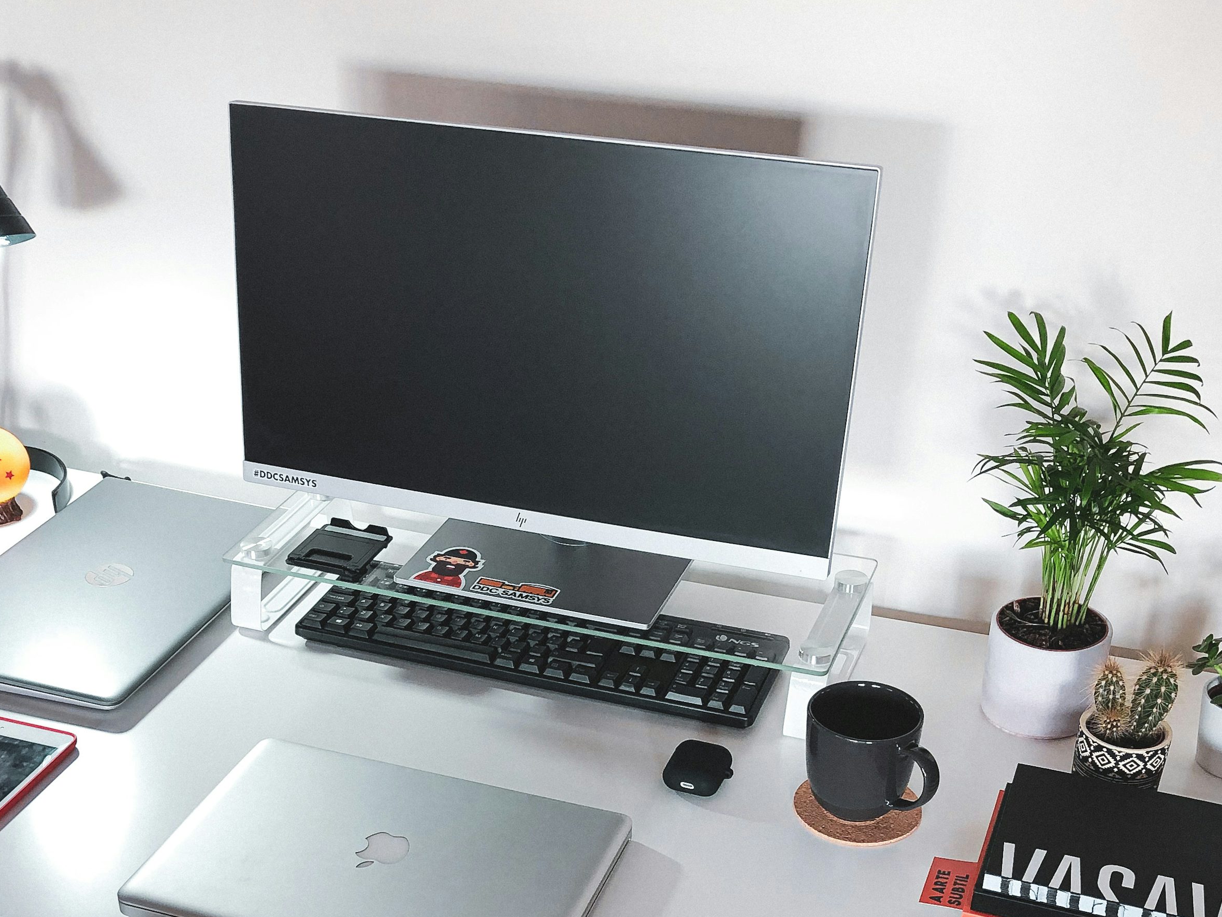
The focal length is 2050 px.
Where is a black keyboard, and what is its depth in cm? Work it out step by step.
Pixel: (558, 655)
Edges: (302, 617), (770, 684)
Apparent size = sqrt((770 - 302)^2 + (684 - 617)^2) = 473 px
Actual size: about 40.8 cm
Depth = focal length * actual size / apparent size = 2050 * 40.8 / 473 = 176.8 cm
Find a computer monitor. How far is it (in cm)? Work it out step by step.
Pixel: (548, 331)
Edges: (237, 269), (846, 387)
Apparent size = sqrt((846 - 237)^2 + (387 - 269)^2) = 620 px
Actual size: about 50.3 cm
Depth = focal length * actual size / apparent size = 2050 * 50.3 / 620 = 166.3 cm
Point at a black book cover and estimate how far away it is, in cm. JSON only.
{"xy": [1151, 872], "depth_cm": 152.3}
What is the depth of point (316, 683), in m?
1.783
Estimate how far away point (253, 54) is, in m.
1.832
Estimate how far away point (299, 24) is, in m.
1.804
